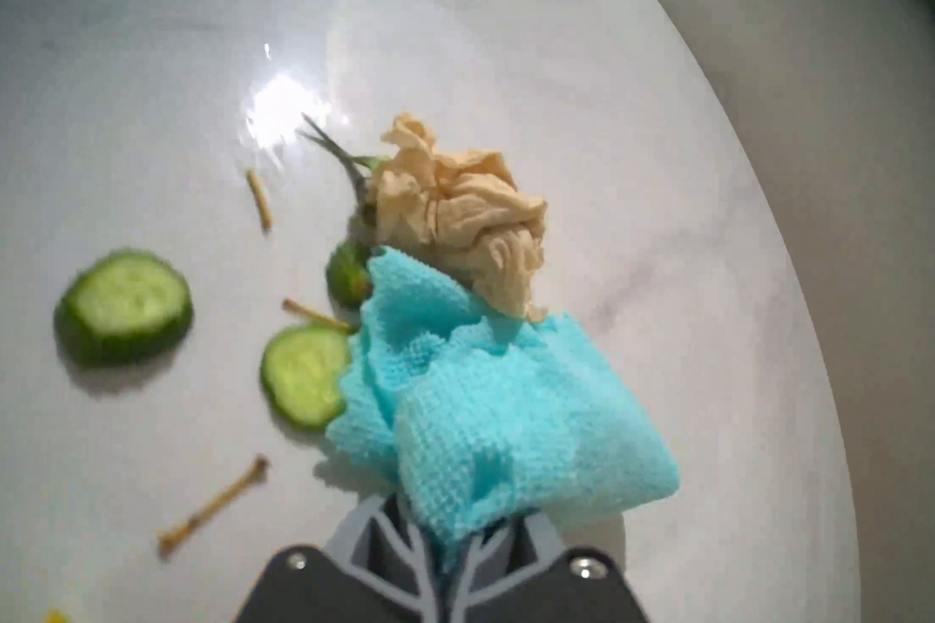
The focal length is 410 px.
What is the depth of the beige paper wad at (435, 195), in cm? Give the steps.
Physical size ≈ 5.6 cm
Opposite edges: (377, 162), (543, 256)
Size in pixels = sqrt((543 - 377)^2 + (256 - 162)^2) = 191 px
Depth = focal length * physical size / size in pixels = 410 * 5.6 / 191 = 12.0 cm
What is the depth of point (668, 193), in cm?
29.0
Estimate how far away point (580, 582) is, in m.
0.066
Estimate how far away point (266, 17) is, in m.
0.130
